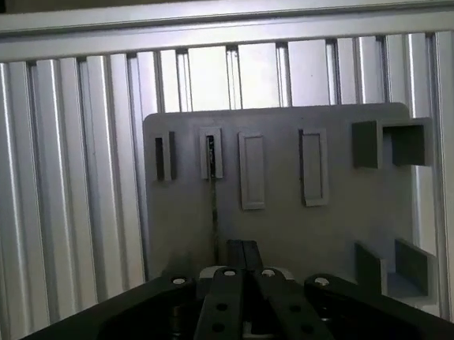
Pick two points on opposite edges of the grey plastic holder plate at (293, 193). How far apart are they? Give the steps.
Real size ≈ 20.6 cm
Edge pixels: (146, 193), (410, 191)
Size in pixels = √((410 - 146)² + (193 - 191)²) = 264 px
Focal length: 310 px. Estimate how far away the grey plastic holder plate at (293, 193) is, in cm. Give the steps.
Distance from the camera = focal length × real size / size in pixels = 310 × 20.6 / 264 = 24.2 cm
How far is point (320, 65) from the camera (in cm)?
24.6
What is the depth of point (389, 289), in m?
0.221
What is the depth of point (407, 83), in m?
0.249
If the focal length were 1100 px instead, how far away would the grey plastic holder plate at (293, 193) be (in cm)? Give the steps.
Distance from the camera = focal length × real size / size in pixels = 1100 × 20.6 / 264 = 85.8 cm
